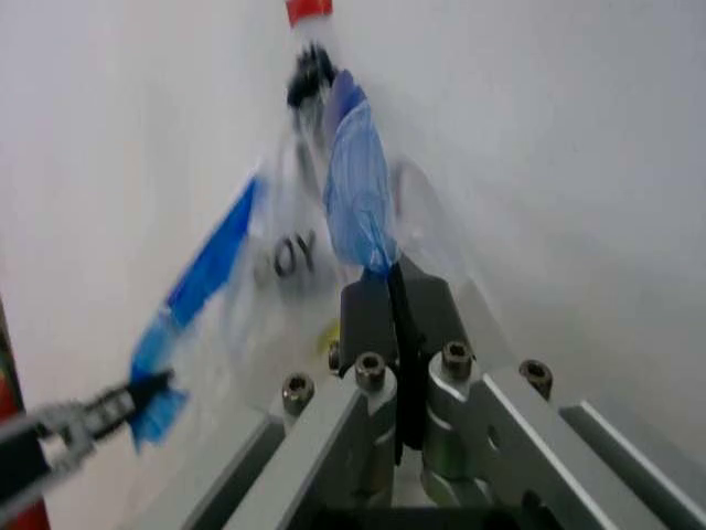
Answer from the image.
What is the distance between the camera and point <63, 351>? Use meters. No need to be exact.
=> roughly 0.68m
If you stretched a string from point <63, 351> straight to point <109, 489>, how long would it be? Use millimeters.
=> roughly 218mm
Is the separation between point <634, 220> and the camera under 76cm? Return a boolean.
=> true
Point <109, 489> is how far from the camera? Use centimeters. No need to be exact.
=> roughly 67cm
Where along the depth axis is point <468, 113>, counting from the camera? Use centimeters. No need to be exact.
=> roughly 36cm
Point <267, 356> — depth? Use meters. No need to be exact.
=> roughly 0.44m
